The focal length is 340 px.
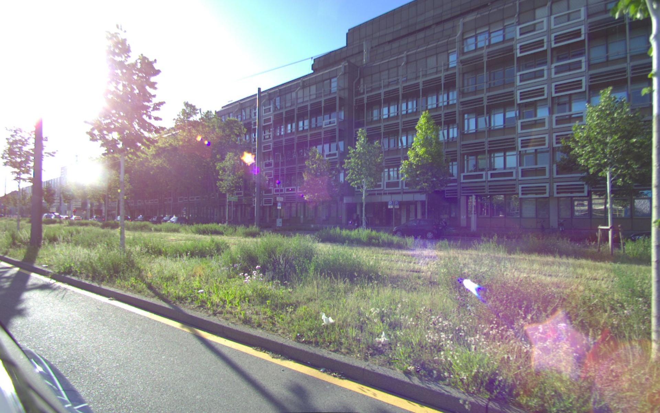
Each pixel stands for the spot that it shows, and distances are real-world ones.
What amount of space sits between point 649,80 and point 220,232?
872 inches

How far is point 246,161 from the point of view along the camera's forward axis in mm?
59879

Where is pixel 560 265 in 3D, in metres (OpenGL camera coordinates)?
(5.71, -1.42, -8.30)

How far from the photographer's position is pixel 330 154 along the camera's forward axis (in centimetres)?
4396

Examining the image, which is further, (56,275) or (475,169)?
(475,169)

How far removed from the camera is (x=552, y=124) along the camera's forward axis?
28.3 metres

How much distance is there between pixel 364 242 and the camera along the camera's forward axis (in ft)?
50.3

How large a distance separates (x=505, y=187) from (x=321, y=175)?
17.4 metres

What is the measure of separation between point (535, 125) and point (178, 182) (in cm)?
4860

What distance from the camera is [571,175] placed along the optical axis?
27.4 meters

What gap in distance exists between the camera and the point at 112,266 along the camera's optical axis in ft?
25.7

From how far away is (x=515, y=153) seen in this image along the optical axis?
29934mm

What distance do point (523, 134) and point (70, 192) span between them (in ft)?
179

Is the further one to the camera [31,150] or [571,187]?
[571,187]

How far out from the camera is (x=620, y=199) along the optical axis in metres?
26.3

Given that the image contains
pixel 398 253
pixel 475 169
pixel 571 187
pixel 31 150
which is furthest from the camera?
pixel 475 169

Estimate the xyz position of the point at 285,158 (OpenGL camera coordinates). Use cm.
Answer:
(-571, 655, -4971)

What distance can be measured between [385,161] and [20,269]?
50.3 ft

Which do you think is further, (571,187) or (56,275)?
(571,187)

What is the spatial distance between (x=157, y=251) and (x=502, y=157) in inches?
1207

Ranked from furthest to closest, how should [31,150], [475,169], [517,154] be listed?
[475,169] > [517,154] > [31,150]

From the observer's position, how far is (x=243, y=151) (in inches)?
2056

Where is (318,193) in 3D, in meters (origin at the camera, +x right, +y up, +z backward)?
(-0.69, 1.34, -38.90)
